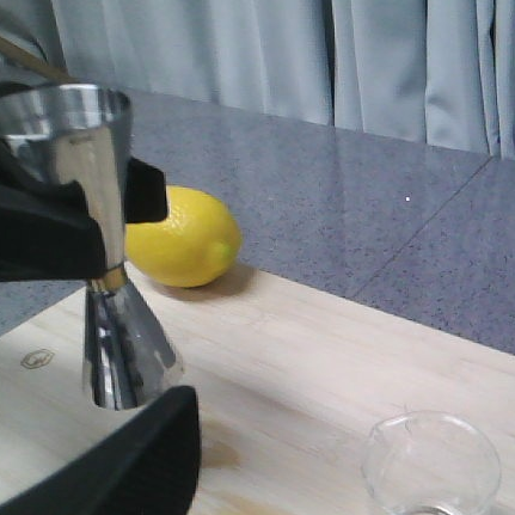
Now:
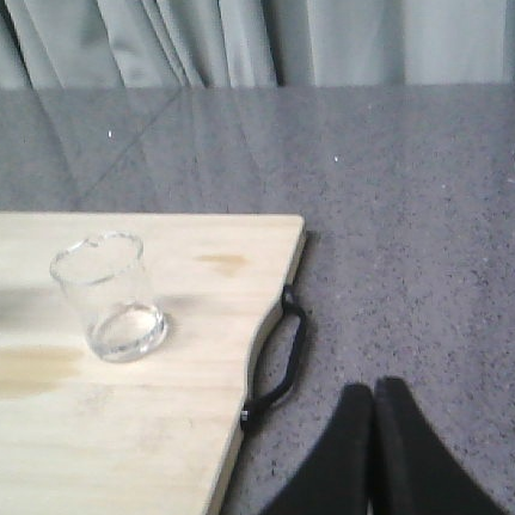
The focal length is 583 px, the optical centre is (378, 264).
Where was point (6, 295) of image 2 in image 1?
[274, 412]
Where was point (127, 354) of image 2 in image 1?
out of view
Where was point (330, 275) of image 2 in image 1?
out of view
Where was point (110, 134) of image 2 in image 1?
[407, 200]
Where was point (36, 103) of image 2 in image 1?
[335, 144]
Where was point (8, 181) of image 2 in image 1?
[296, 233]
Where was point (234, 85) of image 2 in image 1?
out of view
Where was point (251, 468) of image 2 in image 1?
out of view
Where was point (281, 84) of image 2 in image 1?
out of view
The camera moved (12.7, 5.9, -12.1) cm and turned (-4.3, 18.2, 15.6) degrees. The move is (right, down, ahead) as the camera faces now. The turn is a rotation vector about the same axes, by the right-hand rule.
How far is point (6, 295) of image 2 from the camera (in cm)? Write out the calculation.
Match in image 1: (274, 412)
Lens distortion: small
With the camera's turn undone = (274, 412) rotated by (4.3, -18.2, -15.6) degrees = (115, 430)
Parallax in y = 430 − 295 = 135 px
Pixels from centre = 430 − 264 = 166 px
Depth = (focal length × move down − pixels from centre × move ahead) / parallax = (583 × 5.9 − 166 × (-12.1)) / 135 = (3439.7 − (-2008.6)) / 135 = 5448.3 / 135 = 40.4 cm
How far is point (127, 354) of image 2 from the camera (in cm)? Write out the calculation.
Match in image 1: out of view, so can't triangulate
Depth by eye ≈ 34.6 cm
